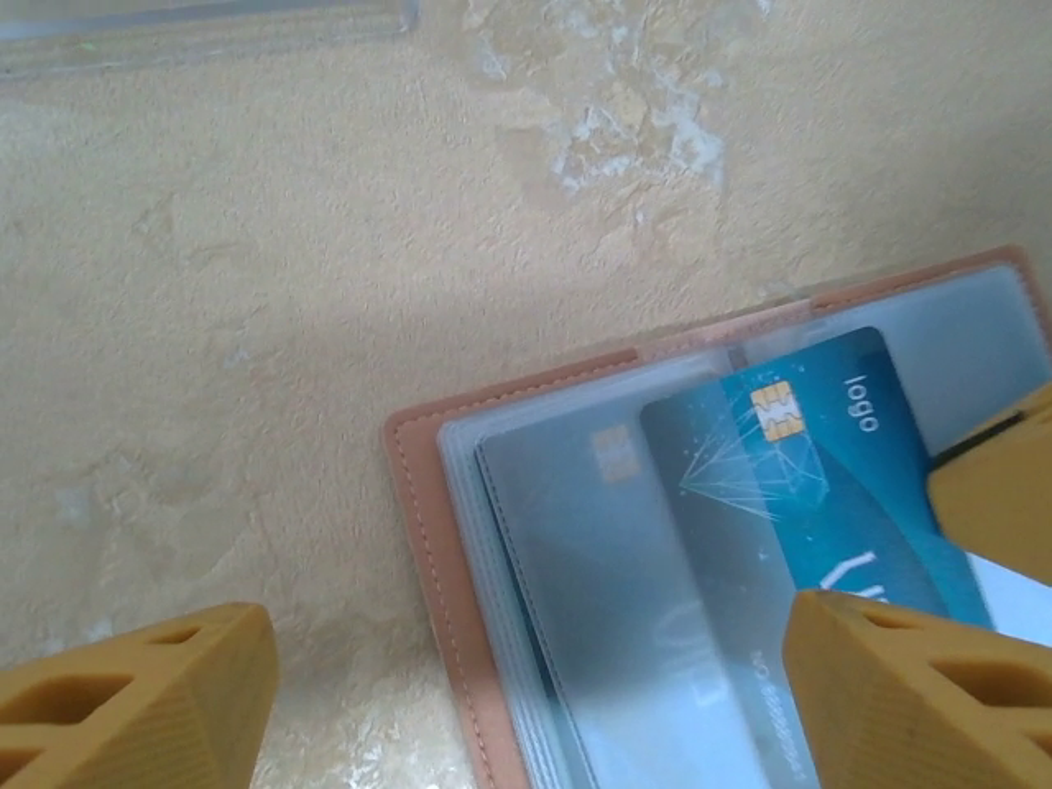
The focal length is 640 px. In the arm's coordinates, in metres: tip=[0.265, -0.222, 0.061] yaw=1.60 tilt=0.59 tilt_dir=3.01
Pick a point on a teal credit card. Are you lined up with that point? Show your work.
Teal credit card: pixel (822, 493)
Going straight down, the gripper lands at: (506, 584)
Error right in the image ≈ 0.065 m
Error up in the image ≈ 0.018 m
Image right, in the arm's axes = (cos(yaw), sin(yaw)) = (cos(1.60), sin(1.60)) = (-0.029, 1.000)
Image up, in the arm's axes = (-sin(yaw), cos(yaw)) = (-1.000, -0.029)
Move = error right * image right + error up * image up = 0.065 * (-0.029, 1.000) + 0.018 * (-1.000, -0.029) = (-0.020, 0.064) m
Target = tip + move = (0.265, -0.222) + (-0.020, 0.064) = (0.245, -0.158) m
Distance to move = sqrt((-0.020)^2 + 0.064^2) = 0.067 m
Lined up (within 0.02 m)? 0.067 >= 0.02, so no
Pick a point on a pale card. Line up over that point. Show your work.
Pale card: pixel (576, 559)
Going straight down, the gripper lands at: (506, 584)
Error right in the image ≈ 0.014 m
Error up in the image ≈ 0.006 m
Image right, in the arm's axes = (cos(yaw), sin(yaw)) = (cos(1.60), sin(1.60)) = (-0.029, 1.000)
Image up, in the arm's axes = (-sin(yaw), cos(yaw)) = (-1.000, -0.029)
Move = error right * image right + error up * image up = 0.014 * (-0.029, 1.000) + 0.006 * (-1.000, -0.029) = (-0.006, 0.014) m
Target = tip + move = (0.265, -0.222) + (-0.006, 0.014) = (0.259, -0.208) m
Distance to move = sqrt((-0.006)^2 + 0.014^2) = 0.015 m
Lined up before the move (within 0.02 m)? 0.015 < 0.02, so yes
